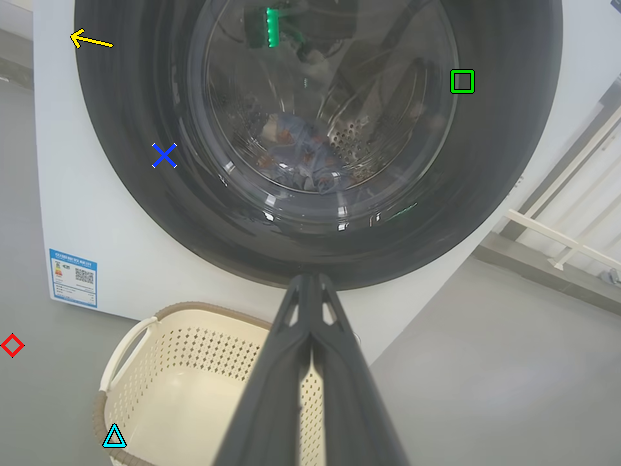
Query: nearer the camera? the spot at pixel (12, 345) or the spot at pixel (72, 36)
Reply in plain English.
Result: the spot at pixel (72, 36)
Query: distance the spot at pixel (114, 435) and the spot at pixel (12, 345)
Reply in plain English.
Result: They're about 9.3 inches apart.
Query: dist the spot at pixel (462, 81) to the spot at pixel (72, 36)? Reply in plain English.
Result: About 15.8 inches.
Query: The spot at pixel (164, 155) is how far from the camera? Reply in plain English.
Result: Roughly 13.9 inches.
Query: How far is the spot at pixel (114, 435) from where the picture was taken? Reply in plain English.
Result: 14.8 inches.
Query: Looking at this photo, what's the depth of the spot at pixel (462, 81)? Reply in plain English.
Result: Depth: 12.7 inches.
